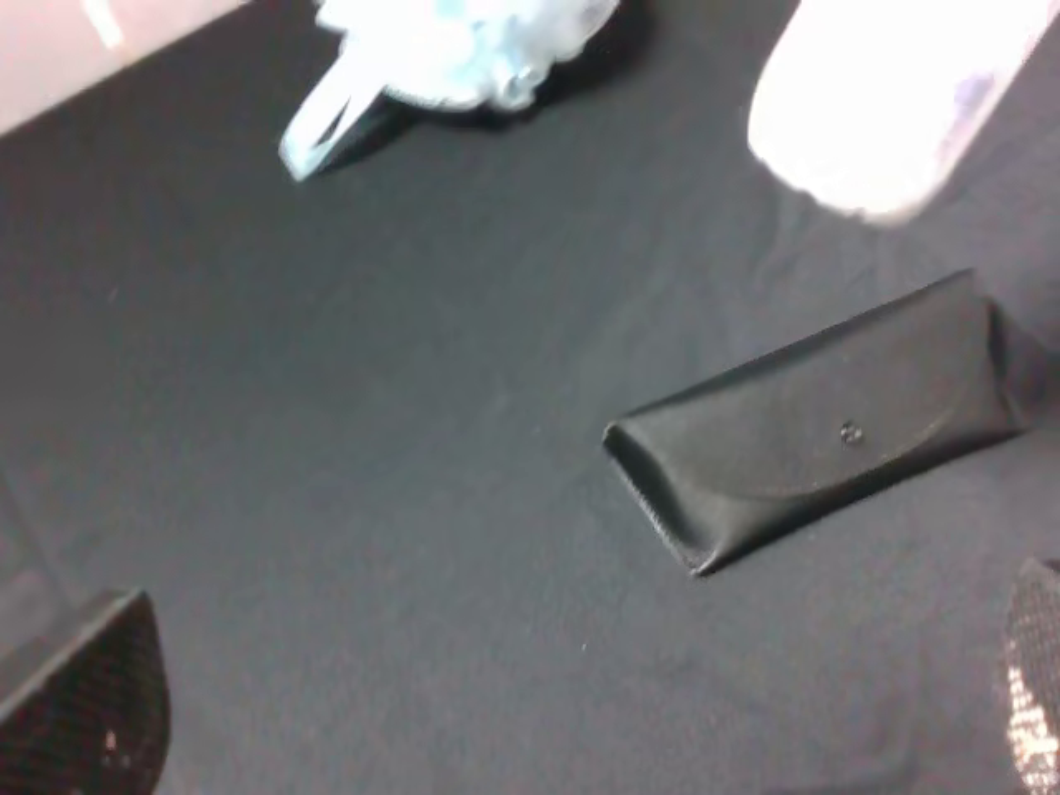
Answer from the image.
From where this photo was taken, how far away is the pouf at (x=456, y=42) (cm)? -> 48 cm
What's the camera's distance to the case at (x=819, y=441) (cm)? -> 42 cm
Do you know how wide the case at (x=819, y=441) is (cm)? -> 7 cm
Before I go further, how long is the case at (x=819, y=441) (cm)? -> 18 cm
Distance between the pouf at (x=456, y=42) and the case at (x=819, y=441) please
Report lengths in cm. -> 25 cm
